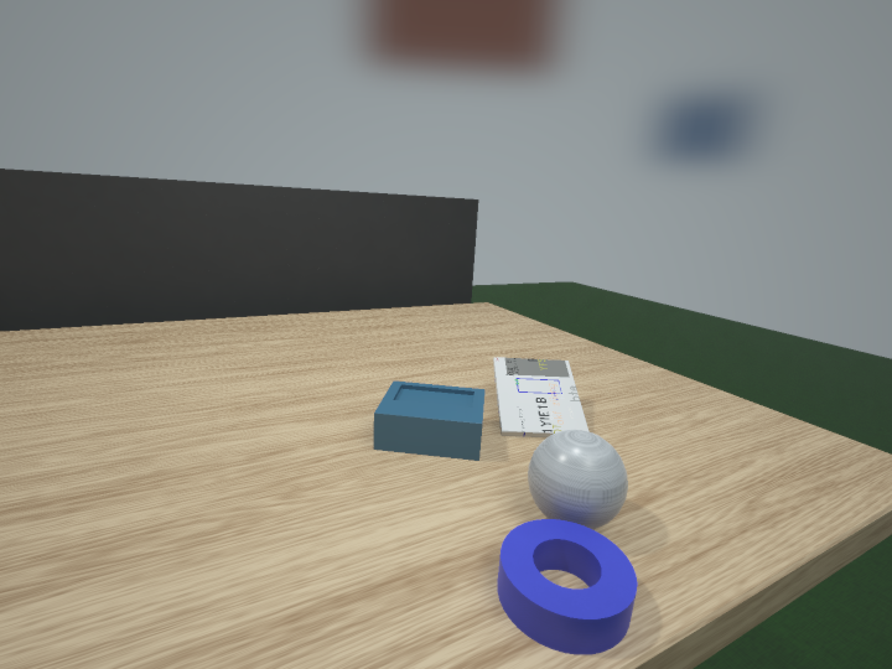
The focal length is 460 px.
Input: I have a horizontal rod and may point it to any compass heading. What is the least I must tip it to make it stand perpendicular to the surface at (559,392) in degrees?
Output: 66
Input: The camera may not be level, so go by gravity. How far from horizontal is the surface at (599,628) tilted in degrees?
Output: 90
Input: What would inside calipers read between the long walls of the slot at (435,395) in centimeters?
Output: 3.3
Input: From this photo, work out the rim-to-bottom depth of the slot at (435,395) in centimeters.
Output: 0.4
